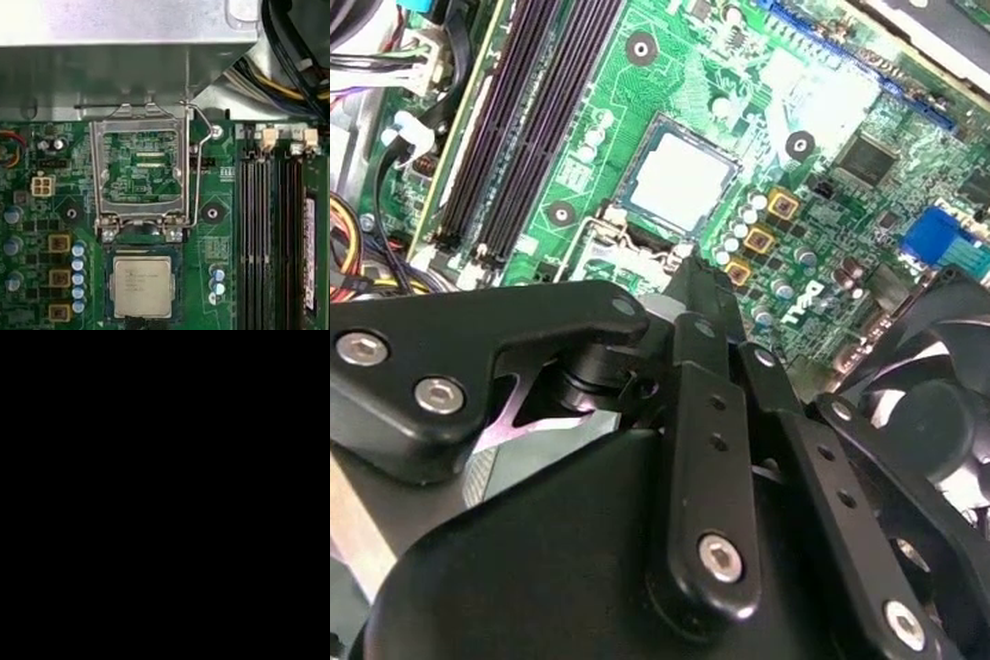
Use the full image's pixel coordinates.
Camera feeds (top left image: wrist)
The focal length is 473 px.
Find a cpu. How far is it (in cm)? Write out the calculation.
Position in the image: (143, 287)
Edges: (109, 285), (174, 287)
Size in the image = sqrt((174 - 109)**2 + (287 - 285)**2) = 65 px
True size ~ 3.4 cm
Distance = focal length * true size / size in the image = 473 * 3.4 / 65 = 24.7 cm
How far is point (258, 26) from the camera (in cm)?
11.1
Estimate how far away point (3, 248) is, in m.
0.248
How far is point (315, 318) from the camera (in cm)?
22.7
